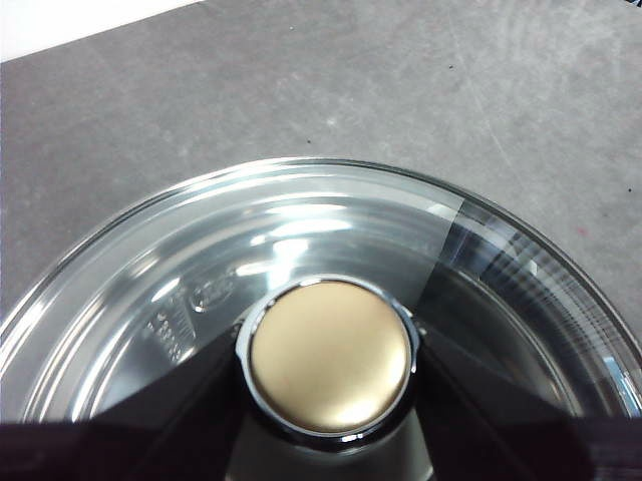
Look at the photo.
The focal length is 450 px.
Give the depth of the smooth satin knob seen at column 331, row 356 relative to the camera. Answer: The smooth satin knob seen at column 331, row 356 sits about 0.099 metres away.
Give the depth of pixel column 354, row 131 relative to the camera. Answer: Pixel column 354, row 131 sits about 0.474 metres away.
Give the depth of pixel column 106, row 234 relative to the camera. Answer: Pixel column 106, row 234 sits about 0.175 metres away.
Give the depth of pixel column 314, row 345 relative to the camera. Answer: Pixel column 314, row 345 sits about 0.100 metres away.
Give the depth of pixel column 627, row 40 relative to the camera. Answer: Pixel column 627, row 40 sits about 0.619 metres away.
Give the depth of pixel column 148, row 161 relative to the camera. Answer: Pixel column 148, row 161 sits about 0.434 metres away.
